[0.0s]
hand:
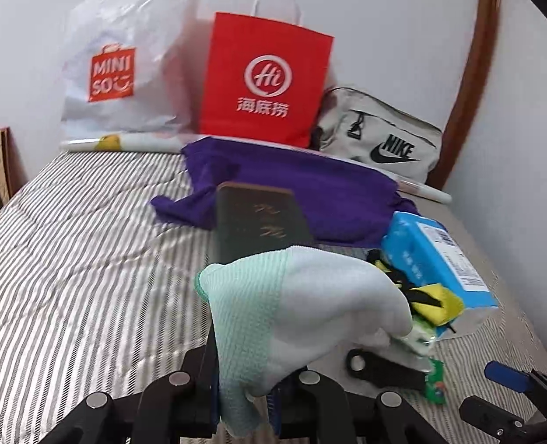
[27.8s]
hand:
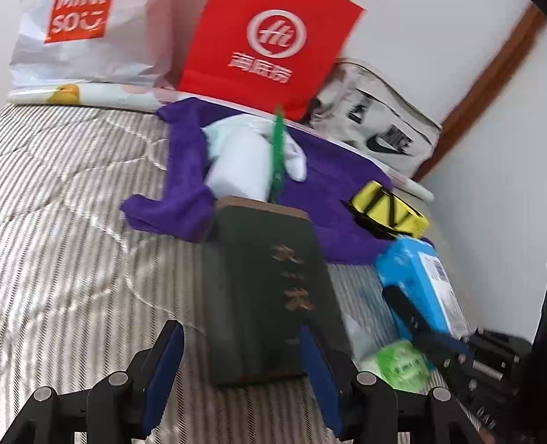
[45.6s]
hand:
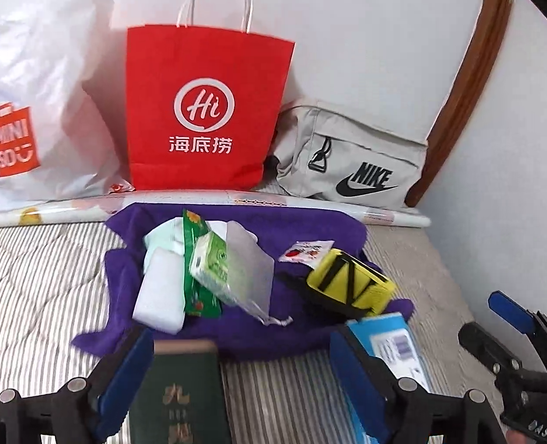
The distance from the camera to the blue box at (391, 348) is 0.248 m.
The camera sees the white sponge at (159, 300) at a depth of 0.231 m.
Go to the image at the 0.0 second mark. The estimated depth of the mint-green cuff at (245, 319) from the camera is 0.079 m.
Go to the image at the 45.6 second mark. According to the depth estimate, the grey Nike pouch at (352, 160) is 0.454 m from the camera.
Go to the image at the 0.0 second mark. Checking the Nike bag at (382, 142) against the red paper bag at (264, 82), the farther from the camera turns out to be the Nike bag.
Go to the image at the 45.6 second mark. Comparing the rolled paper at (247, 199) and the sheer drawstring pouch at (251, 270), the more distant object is the rolled paper.
